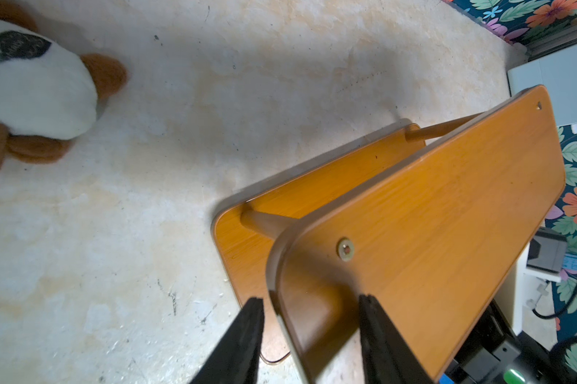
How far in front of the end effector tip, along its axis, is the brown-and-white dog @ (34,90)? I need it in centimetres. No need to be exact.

Looks like 8 centimetres.

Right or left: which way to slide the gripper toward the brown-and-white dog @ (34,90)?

My answer: left.

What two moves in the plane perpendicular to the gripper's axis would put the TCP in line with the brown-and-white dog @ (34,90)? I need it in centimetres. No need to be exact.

Go 16 centimetres to the left and 6 centimetres up.

